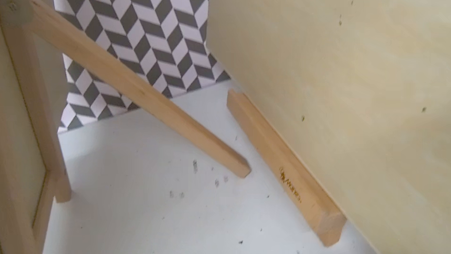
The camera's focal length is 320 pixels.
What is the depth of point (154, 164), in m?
0.383
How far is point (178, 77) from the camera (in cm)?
51.1
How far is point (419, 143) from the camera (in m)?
0.175
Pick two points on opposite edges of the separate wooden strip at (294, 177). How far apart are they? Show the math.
True size ≈ 19.6 cm
Endpoints: (229, 90), (339, 237)
Size in pixels = √((339 − 229)² + (237 − 90)²) = 184 px
